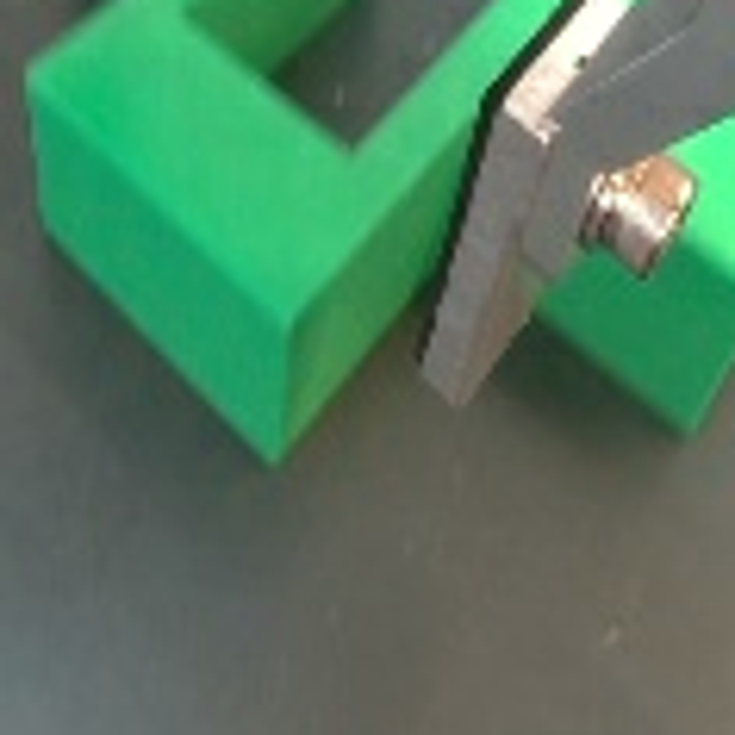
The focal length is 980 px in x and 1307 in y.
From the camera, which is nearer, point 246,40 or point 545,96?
point 545,96

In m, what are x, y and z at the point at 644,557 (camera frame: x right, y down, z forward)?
(0.045, 0.023, 0.173)

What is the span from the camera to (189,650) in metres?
0.152

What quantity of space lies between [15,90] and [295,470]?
9.2cm

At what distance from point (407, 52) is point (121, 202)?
0.285 feet

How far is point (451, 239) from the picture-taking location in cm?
12.8

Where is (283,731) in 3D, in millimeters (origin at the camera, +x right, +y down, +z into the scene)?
(-13, 41, 149)

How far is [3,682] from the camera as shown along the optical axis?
14.4 cm

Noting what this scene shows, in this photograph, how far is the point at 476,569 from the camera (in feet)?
0.547

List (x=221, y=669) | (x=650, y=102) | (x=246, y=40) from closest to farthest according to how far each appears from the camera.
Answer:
(x=650, y=102)
(x=221, y=669)
(x=246, y=40)

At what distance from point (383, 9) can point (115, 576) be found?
4.87 inches

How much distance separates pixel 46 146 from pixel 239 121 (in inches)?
1.42

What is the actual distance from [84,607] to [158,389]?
0.112ft

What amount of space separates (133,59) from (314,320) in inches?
1.96

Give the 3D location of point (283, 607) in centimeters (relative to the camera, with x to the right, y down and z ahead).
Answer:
(-1.4, 2.9, 15.8)

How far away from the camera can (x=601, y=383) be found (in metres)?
0.189

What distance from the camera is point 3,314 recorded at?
0.573 feet

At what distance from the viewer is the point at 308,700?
0.498ft

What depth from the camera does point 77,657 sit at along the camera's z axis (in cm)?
14.8

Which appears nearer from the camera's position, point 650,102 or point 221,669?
point 650,102

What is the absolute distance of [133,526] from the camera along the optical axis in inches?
6.29

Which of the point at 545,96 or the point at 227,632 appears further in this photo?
the point at 227,632

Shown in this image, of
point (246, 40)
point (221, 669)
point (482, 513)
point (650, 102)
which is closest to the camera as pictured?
point (650, 102)
